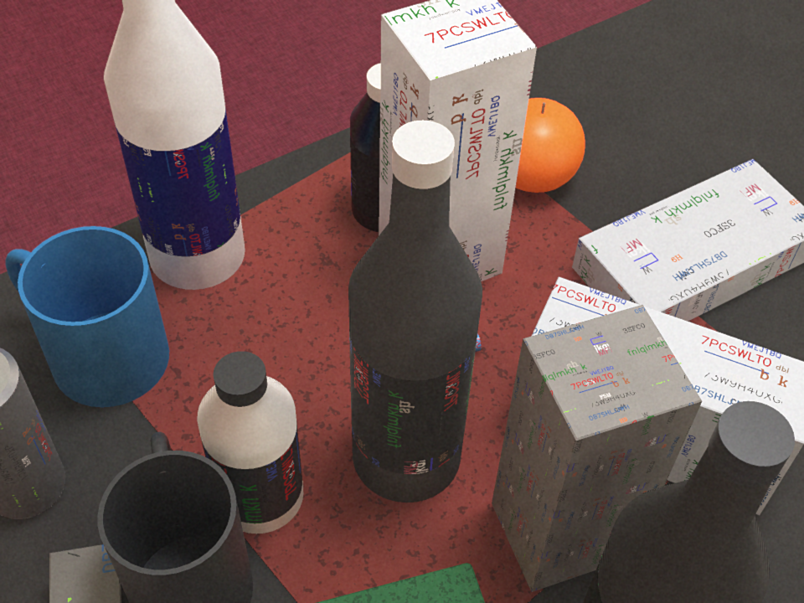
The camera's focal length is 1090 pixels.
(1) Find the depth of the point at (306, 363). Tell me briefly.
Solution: It's 811 millimetres away.
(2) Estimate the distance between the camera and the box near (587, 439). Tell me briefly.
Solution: Around 557 millimetres.
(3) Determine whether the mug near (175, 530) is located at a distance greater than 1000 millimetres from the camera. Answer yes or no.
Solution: no
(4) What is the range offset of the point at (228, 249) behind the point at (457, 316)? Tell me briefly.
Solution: I'd say 238 millimetres.
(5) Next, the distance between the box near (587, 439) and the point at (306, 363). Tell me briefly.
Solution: 304 millimetres
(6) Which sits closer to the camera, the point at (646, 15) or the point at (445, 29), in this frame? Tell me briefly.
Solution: The point at (445, 29) is in front.
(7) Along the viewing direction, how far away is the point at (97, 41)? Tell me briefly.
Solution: Its depth is about 2151 millimetres.
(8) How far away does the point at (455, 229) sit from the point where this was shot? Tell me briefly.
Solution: Maybe 793 millimetres.
